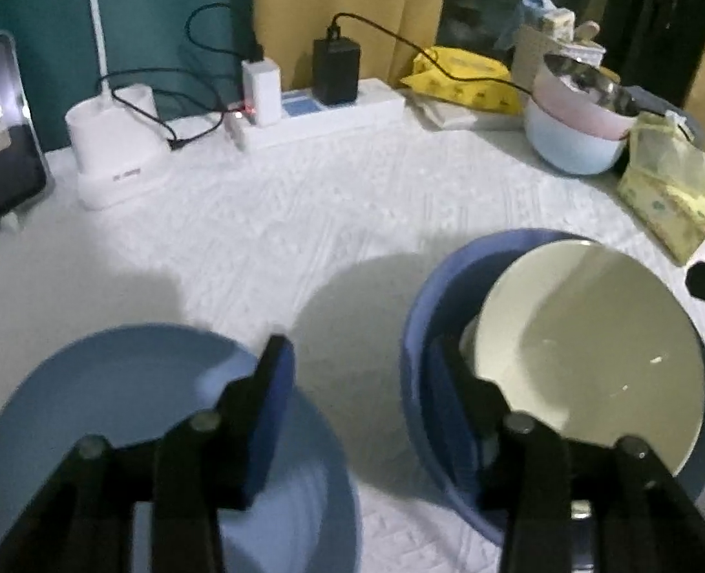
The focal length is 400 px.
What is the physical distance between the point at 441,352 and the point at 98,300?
244 mm

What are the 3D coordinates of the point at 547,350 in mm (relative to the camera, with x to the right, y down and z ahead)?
(92, 32, 172)

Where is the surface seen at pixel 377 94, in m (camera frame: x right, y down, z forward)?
(0.028, -0.213, 0.407)

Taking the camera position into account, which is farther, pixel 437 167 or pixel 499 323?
pixel 437 167

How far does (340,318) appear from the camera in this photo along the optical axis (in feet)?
0.828

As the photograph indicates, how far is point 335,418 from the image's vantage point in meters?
0.210

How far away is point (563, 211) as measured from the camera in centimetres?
33.5

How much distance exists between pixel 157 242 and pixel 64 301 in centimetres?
8.8

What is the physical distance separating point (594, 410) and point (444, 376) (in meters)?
0.113

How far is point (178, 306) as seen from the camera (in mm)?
247

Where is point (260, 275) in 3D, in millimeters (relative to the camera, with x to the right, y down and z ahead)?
(-63, -7, 270)

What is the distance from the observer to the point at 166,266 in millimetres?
267

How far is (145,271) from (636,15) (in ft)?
3.924

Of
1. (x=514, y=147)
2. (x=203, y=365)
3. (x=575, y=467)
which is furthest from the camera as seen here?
(x=514, y=147)

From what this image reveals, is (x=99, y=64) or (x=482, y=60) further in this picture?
(x=482, y=60)

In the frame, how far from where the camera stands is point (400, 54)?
0.421 m

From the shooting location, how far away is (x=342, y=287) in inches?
10.58

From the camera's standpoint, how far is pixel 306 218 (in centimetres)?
30.8

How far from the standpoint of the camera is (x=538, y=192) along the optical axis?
0.351 meters

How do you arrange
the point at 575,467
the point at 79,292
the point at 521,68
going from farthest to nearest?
1. the point at 521,68
2. the point at 79,292
3. the point at 575,467

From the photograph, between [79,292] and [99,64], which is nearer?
[79,292]

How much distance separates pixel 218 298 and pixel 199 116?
0.255 metres

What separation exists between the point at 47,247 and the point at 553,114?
18.73 inches
